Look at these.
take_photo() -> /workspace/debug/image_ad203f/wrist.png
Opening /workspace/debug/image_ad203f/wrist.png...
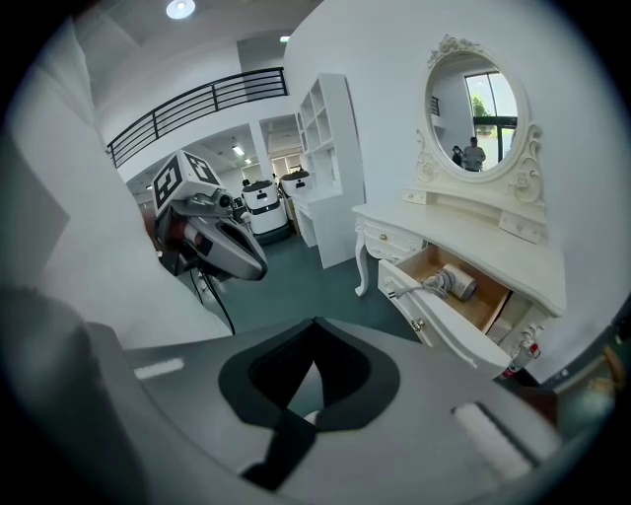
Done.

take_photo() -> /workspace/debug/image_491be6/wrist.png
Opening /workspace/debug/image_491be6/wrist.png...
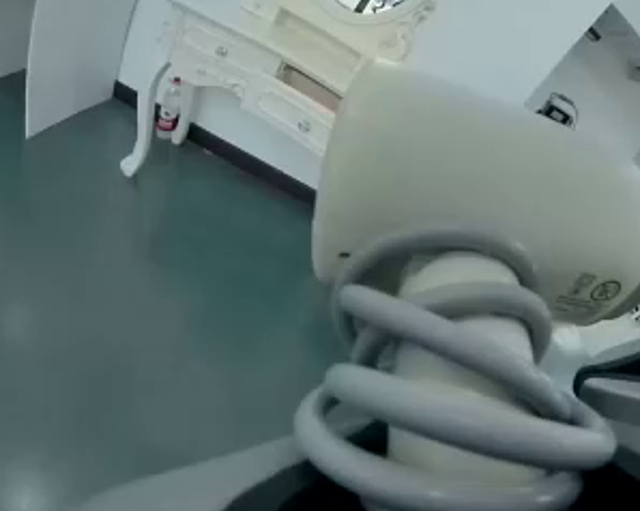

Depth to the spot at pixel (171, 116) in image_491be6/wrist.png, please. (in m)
Roughly 1.70 metres.
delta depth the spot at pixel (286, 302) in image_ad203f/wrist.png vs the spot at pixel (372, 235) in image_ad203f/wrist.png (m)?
Roughly 0.60 metres.
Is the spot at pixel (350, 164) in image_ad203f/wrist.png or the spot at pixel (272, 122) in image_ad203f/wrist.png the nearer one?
The spot at pixel (350, 164) in image_ad203f/wrist.png.
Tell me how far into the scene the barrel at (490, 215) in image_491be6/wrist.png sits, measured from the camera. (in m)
Roughly 0.09 metres.
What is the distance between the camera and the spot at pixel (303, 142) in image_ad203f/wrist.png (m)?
Roughly 1.89 metres.
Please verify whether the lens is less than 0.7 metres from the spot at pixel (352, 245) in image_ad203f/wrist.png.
No.
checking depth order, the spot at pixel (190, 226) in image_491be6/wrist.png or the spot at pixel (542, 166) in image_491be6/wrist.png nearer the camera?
The spot at pixel (542, 166) in image_491be6/wrist.png.
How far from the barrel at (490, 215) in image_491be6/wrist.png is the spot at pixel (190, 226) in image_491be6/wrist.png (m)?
Roughly 1.51 metres.
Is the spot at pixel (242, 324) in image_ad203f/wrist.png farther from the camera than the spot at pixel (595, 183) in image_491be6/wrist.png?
Yes.
